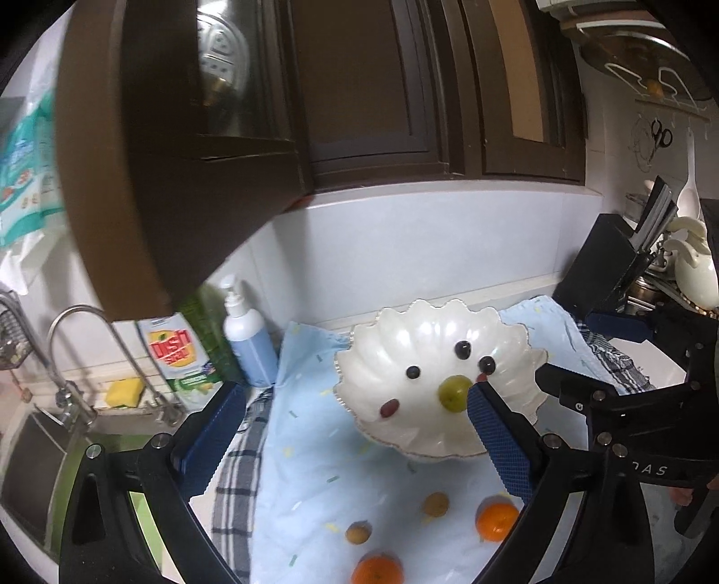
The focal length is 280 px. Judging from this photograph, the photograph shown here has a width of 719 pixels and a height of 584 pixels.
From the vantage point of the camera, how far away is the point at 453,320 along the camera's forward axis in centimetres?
43.6

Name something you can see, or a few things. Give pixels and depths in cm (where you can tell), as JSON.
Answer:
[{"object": "black knife block", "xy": [620, 265]}, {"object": "light blue cloth", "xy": [314, 467], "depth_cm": 28.7}, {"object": "pump bottle", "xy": [250, 334], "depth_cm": 35.4}, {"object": "green fruit", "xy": [454, 391], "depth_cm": 31.1}, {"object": "tap", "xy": [69, 398]}, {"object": "yellow sponge", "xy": [123, 391]}]

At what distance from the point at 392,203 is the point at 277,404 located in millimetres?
333

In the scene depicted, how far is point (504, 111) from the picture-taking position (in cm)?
37.4

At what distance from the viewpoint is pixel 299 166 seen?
1.018 feet

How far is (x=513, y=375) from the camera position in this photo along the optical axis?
0.34 meters

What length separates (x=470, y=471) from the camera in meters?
0.26

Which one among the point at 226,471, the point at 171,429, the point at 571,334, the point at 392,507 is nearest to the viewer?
the point at 392,507

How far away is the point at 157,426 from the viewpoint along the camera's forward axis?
1.179 ft

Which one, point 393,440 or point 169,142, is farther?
point 393,440

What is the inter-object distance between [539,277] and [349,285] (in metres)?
0.42

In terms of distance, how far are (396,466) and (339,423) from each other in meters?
0.10

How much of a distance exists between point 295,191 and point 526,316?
457 millimetres

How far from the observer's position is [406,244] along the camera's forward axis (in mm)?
411

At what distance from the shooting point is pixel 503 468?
69 mm

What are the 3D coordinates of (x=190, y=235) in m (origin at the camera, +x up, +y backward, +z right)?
(0.032, -0.109, -0.077)

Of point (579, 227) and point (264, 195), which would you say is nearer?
point (264, 195)

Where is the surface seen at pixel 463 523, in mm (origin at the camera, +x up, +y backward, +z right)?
(-226, -204, 111)
